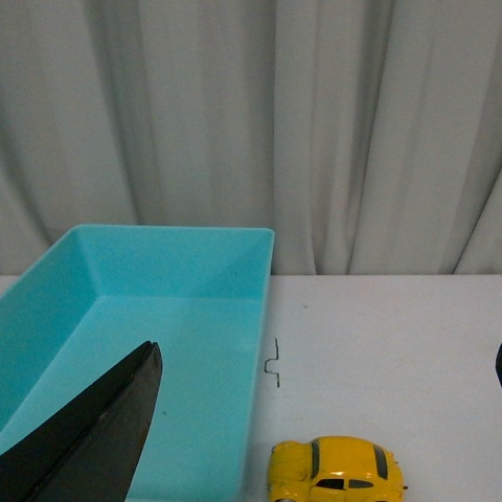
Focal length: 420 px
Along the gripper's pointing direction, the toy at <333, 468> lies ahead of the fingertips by 10.9 cm.
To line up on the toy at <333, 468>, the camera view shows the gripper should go down.
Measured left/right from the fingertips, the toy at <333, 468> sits 2.6 cm to the right.
